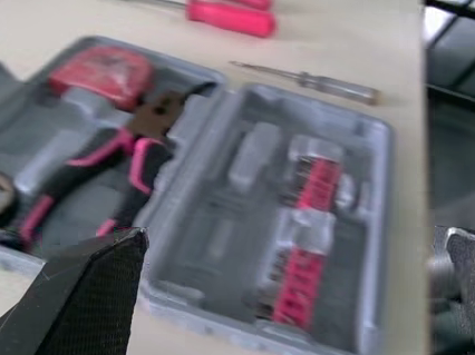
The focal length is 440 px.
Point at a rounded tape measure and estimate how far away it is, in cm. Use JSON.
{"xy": [107, 72], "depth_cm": 30.5}
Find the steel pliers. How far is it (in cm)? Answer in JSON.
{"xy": [142, 160], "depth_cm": 26.0}
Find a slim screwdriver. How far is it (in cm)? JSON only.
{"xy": [223, 16], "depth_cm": 41.5}
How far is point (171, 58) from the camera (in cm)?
33.1
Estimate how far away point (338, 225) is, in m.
0.264
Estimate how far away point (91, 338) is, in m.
0.071
